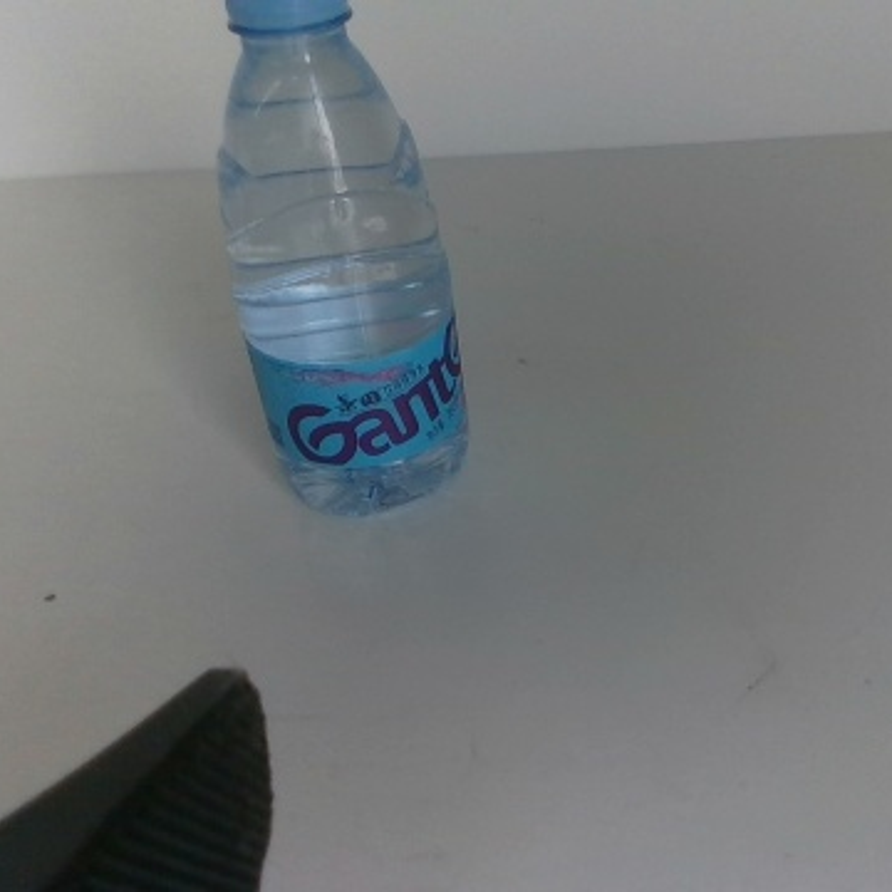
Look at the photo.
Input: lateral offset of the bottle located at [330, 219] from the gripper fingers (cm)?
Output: Should be 6.8 centimetres left.
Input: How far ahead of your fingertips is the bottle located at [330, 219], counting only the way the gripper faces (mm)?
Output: Still 217 millimetres.
